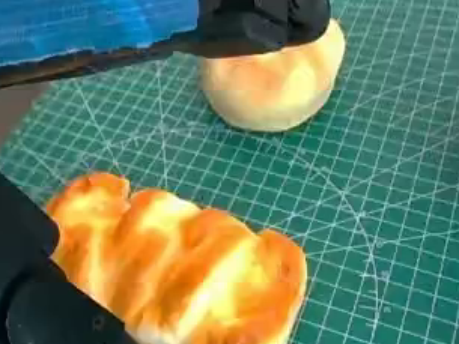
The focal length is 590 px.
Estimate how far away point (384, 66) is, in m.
0.335
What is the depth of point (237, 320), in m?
0.207
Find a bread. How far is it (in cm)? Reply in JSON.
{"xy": [268, 92], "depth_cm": 28.8}
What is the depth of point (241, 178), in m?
0.294
